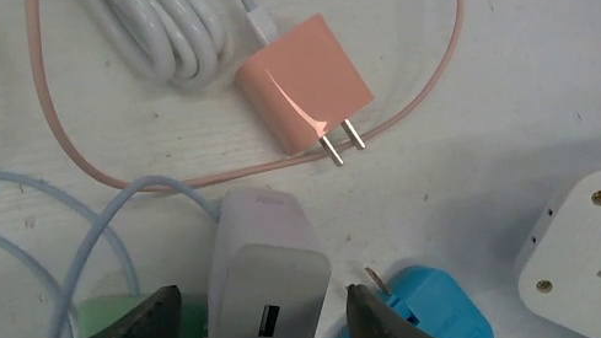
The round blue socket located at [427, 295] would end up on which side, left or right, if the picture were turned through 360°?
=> right
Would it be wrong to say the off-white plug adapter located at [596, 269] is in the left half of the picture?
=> yes
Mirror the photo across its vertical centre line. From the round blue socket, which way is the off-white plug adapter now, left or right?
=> left
